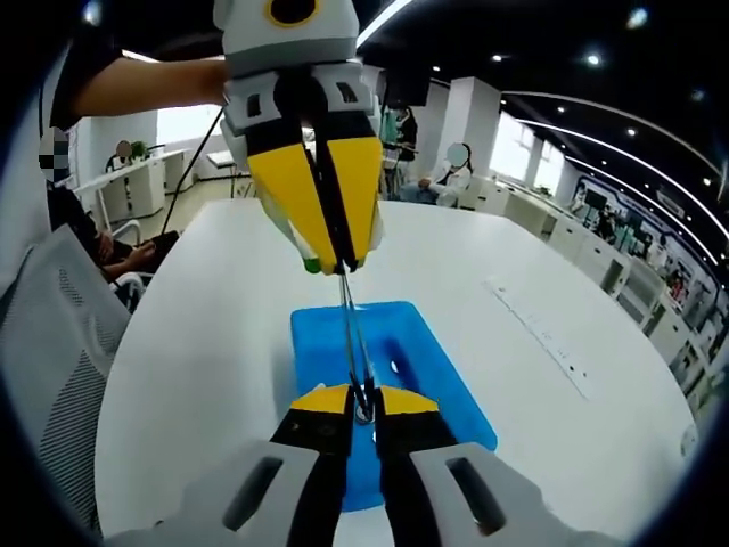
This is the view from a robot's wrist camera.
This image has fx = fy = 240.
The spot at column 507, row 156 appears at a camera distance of 394.2cm.
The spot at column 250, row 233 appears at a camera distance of 43.2cm.
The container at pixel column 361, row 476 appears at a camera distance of 13.6cm.
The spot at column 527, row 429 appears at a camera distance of 17.5cm.
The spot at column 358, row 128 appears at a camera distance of 8.5cm.
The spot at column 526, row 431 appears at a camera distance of 17.3cm.
